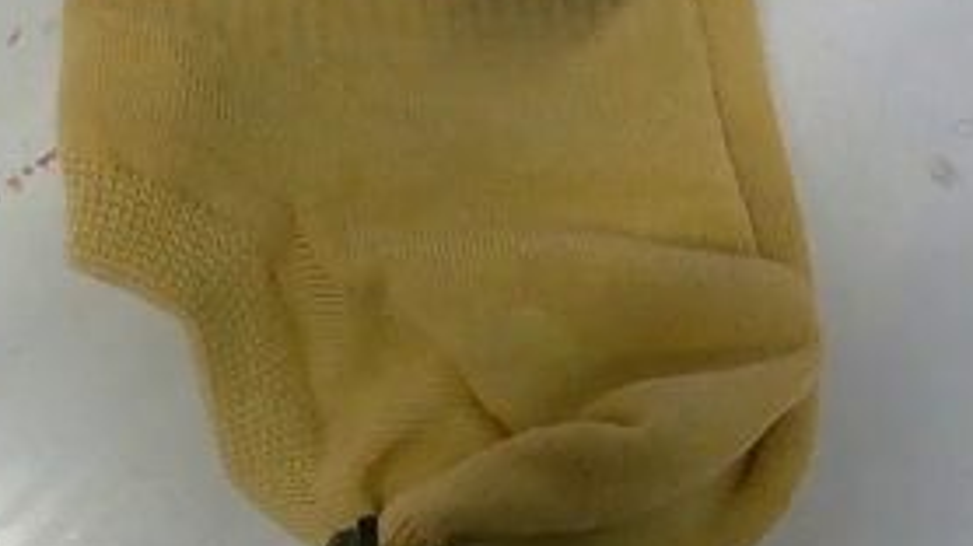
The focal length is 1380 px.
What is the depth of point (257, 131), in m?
0.15
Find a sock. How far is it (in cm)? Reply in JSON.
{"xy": [467, 225], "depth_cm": 15.1}
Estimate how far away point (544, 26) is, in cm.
15.6
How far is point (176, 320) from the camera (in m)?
0.16
